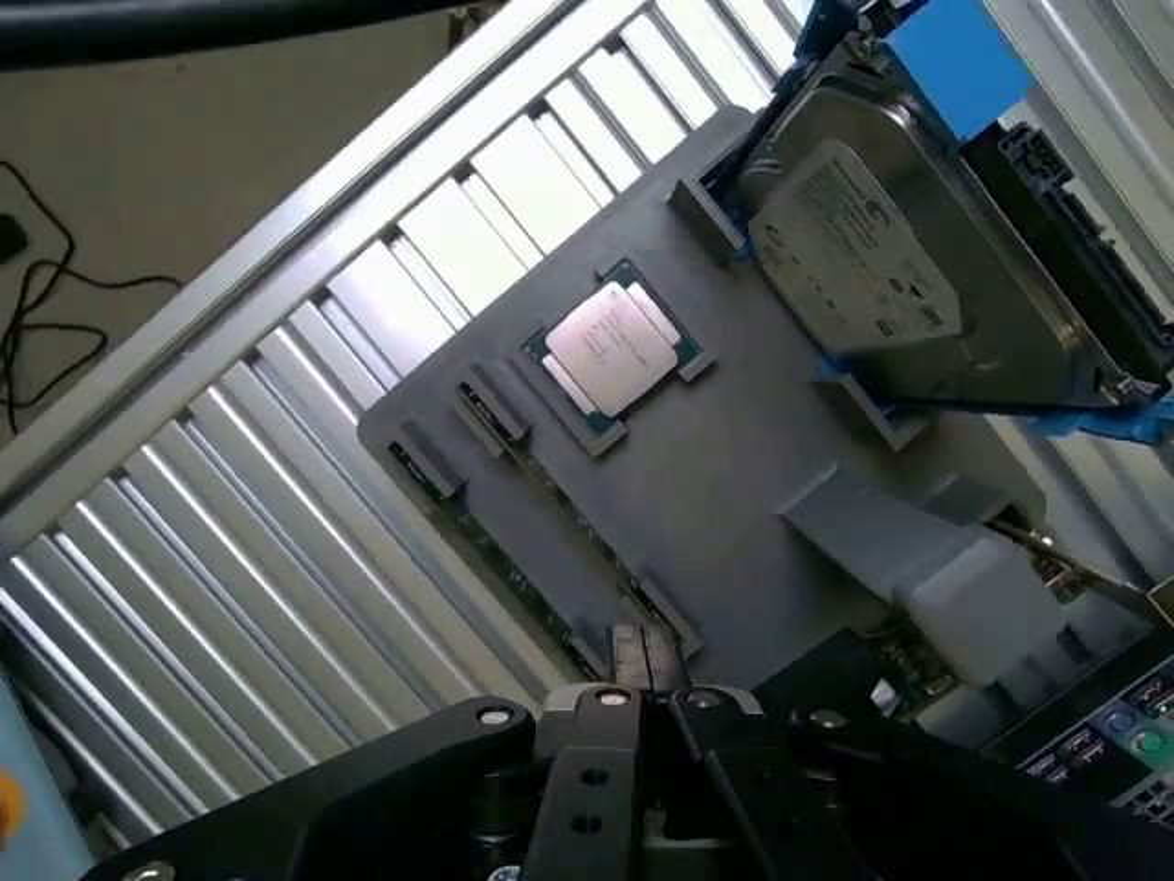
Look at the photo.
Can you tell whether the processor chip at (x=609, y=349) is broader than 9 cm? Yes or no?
No.
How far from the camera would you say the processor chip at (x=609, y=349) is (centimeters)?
28.3
